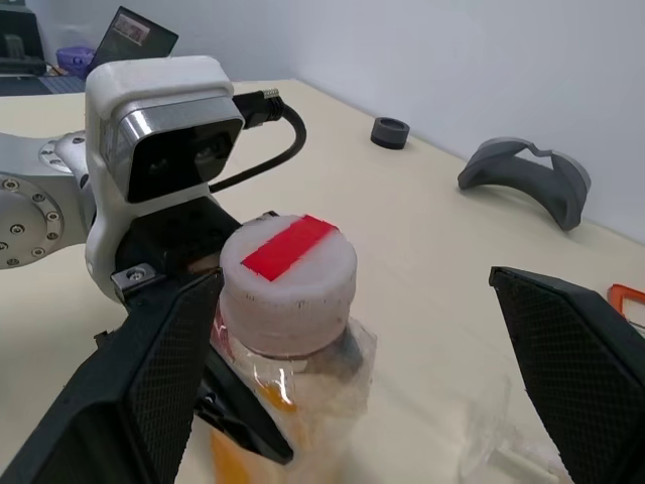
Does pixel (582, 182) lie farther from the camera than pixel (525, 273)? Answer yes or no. Yes.
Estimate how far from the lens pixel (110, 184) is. About 14.6 centimetres.
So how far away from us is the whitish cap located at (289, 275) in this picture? About 11.2 centimetres.
